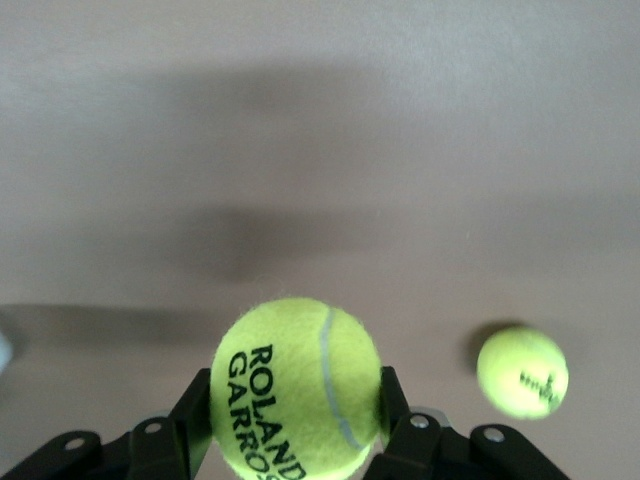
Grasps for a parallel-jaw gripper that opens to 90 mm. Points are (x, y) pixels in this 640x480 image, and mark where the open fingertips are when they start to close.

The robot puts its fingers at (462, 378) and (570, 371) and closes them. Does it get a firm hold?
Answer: Yes

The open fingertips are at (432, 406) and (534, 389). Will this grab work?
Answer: No

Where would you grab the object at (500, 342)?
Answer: [[468, 387], [572, 345]]

